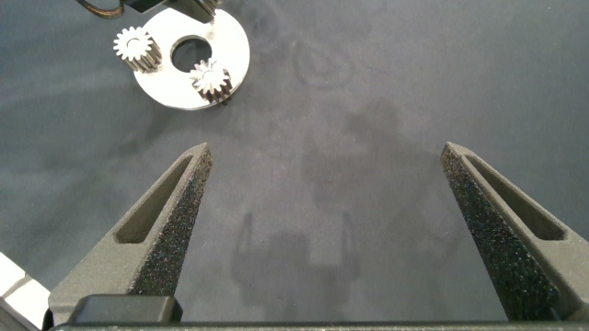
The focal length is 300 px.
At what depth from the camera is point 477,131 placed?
1.158 ft

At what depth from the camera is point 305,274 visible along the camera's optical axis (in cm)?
31.5

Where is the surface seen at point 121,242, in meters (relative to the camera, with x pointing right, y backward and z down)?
(-0.047, -0.079, 0.020)

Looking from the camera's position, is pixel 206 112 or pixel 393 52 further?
pixel 393 52

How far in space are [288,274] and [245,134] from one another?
16.2 cm

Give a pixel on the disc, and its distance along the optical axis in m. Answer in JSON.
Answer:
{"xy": [230, 46], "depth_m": 0.359}

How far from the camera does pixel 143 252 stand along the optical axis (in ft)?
0.24

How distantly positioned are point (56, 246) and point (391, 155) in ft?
1.24

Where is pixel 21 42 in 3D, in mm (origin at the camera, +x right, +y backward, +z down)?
(-336, -362, -150)

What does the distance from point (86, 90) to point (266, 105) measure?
214 millimetres

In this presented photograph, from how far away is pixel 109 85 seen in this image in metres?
0.35

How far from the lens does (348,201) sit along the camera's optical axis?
332mm

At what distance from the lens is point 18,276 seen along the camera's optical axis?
0.31 meters

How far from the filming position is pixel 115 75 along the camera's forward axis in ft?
1.17

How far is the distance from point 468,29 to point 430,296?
331mm

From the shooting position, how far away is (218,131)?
0.34 meters

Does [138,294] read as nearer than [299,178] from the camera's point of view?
Yes

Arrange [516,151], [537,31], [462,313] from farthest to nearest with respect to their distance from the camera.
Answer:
[537,31] → [516,151] → [462,313]
